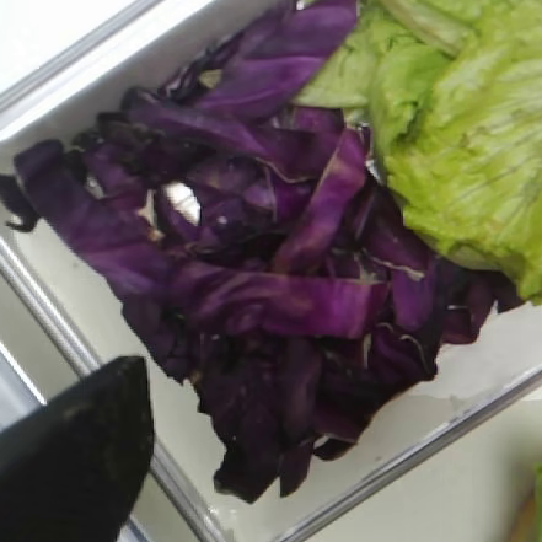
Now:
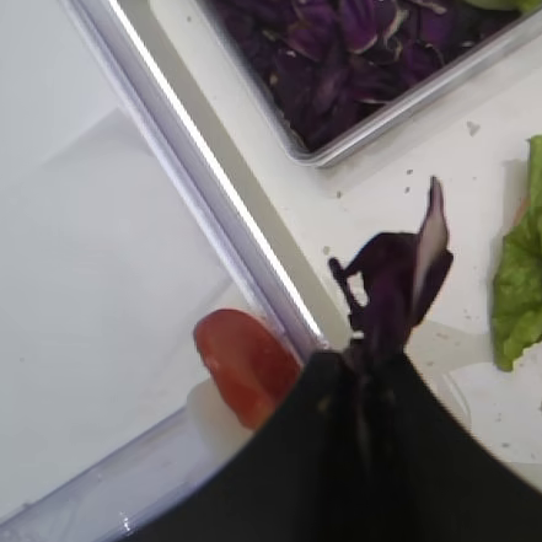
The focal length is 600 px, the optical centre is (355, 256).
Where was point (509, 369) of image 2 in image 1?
out of view
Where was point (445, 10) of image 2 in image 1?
[423, 275]
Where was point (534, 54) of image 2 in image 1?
[537, 312]
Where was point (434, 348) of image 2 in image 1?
out of view
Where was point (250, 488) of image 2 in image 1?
on the gripper
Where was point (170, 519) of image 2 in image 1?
on the gripper
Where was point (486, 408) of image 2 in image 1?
out of view
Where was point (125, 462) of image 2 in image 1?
out of view
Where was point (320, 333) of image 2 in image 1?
out of view
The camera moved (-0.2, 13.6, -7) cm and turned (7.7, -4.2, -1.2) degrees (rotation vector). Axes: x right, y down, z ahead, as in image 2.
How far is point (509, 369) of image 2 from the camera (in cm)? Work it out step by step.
Same point in image 1: out of view, so can't triangulate
Estimated depth ~ 25.5 cm
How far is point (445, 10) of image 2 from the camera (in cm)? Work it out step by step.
Same point in image 1: (423, 275)
Lens distortion: small
Without the rotation = (423, 275) rotated by (-7.7, 4.2, 1.2) degrees = (468, 359)
Shift in y = 359 - 10 = 349 px
Pixels from centre = 359 - 256 = 103 px
Depth = (focal length * move down - pixels from centre * move ahead) / shift = (600 * 13.6 - 103 * (-7)) / 349 = (8160 - (-721)) / 349 = 8881 / 349 = 25.4 cm
